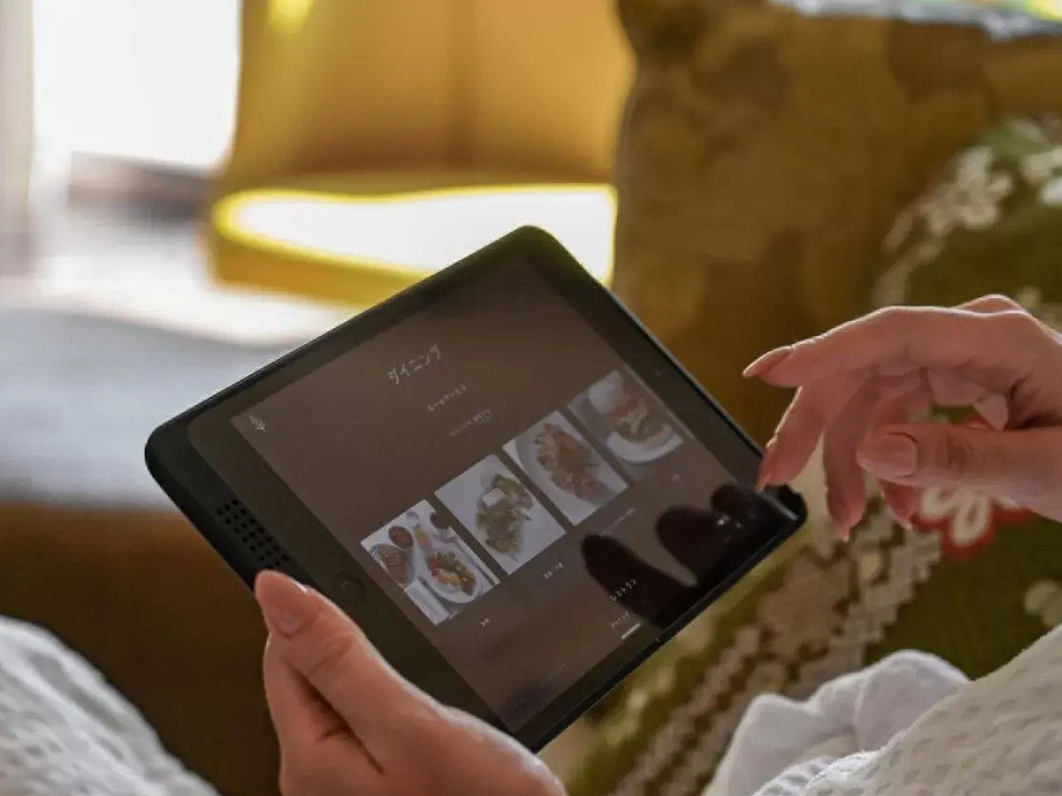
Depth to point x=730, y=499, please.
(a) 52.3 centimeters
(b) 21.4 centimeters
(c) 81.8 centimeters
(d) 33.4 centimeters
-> (c)
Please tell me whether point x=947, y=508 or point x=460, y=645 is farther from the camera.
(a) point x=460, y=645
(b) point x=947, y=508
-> (b)
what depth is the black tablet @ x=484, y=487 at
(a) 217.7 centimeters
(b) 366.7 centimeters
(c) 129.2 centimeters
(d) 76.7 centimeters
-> (d)
